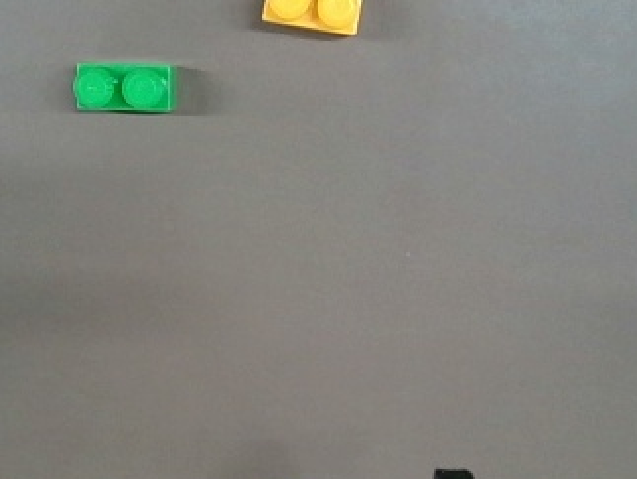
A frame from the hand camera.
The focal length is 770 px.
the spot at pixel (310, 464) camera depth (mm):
596
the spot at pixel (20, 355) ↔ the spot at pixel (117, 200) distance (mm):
142
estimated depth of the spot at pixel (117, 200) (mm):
546
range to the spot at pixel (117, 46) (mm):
524
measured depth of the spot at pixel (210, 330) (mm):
570
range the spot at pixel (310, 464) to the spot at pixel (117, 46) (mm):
344
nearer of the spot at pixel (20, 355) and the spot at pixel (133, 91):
spot at pixel (133, 91)
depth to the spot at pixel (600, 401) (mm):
598
